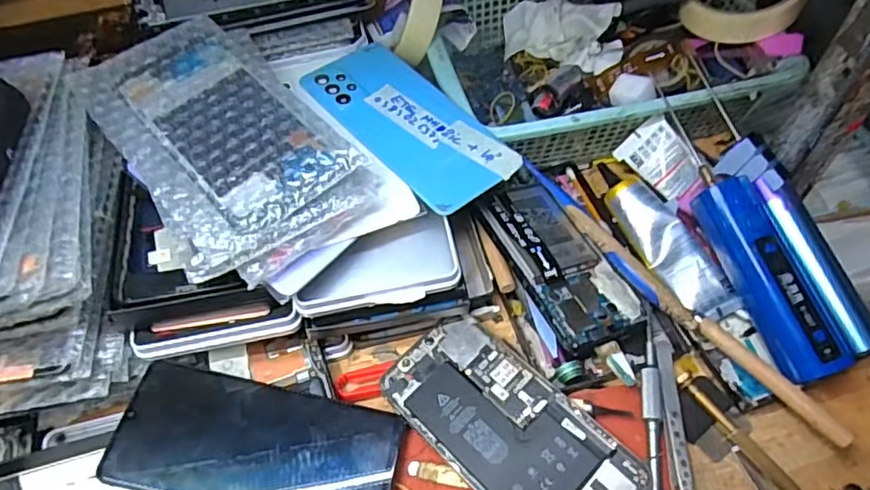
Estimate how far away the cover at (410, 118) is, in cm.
39.9
